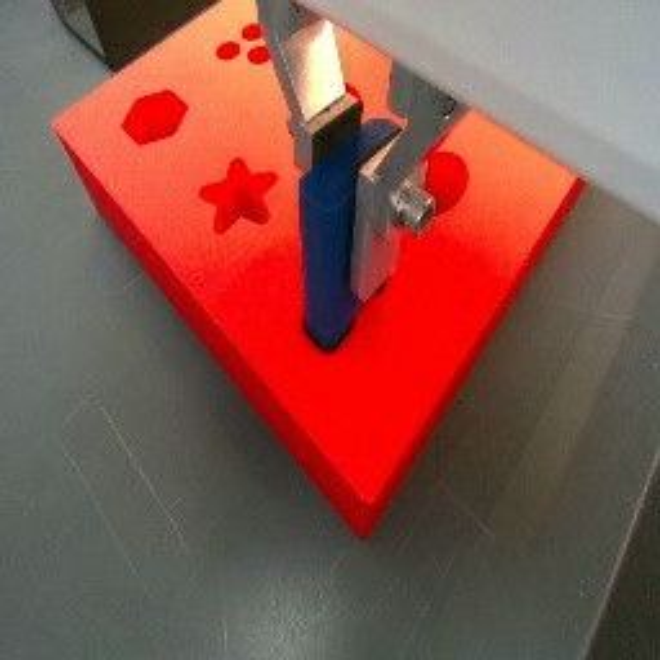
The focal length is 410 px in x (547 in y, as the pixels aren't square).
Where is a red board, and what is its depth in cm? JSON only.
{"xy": [357, 418], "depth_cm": 14.6}
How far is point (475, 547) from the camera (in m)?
0.17
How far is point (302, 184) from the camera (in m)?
0.12
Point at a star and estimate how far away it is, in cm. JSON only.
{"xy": [241, 194], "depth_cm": 20.8}
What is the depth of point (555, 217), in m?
0.20
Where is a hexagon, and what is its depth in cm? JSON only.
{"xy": [153, 117], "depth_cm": 23.3}
